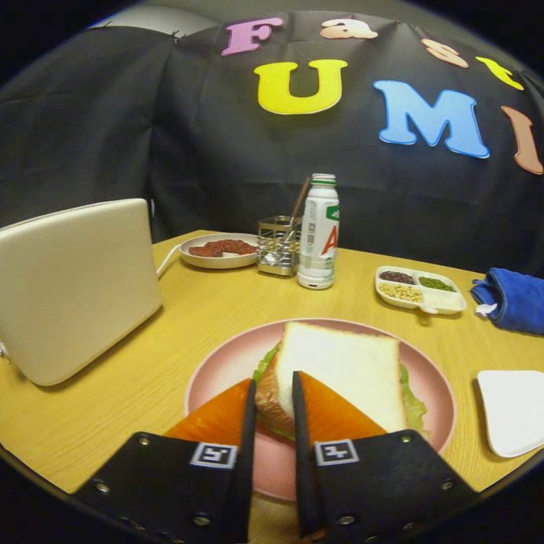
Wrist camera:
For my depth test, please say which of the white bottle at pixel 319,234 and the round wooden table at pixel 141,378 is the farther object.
white bottle

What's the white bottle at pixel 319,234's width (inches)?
2.3

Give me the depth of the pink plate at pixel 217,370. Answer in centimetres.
19.7

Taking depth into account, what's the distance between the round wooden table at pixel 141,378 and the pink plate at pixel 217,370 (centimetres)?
8.4

